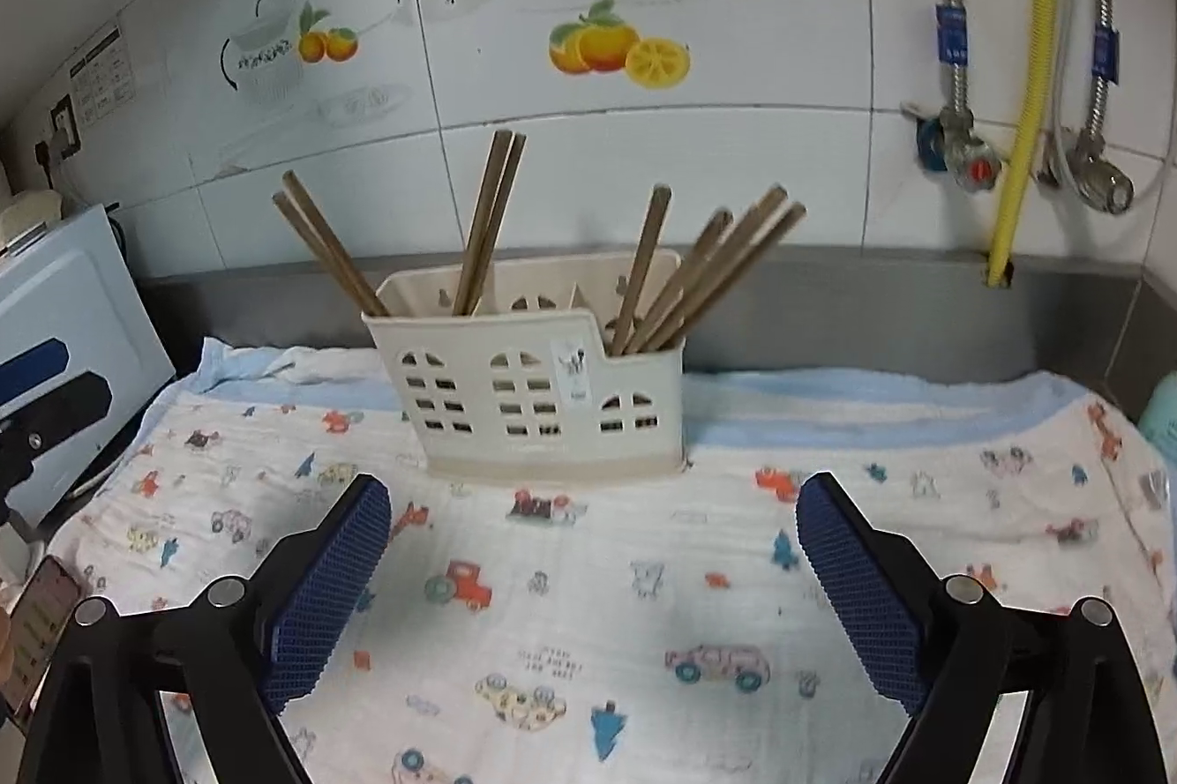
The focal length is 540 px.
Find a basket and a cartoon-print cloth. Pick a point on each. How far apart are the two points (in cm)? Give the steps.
Basket: pixel (514, 391), depth ≈ 32.8 cm
Cartoon-print cloth: pixel (564, 681), depth ≈ 24.7 cm
Gap across the image ≈ 15.4 cm
Depth gap = 32.8 - 24.7 = 8.1 cm
Distance = sqrt(gap across the image^2 + depth gap^2) = sqrt(15.4^2 + 8.1^2) = 17.4 cm
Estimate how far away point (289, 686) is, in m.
0.062
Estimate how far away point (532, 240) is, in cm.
44.4
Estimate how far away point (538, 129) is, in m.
0.391
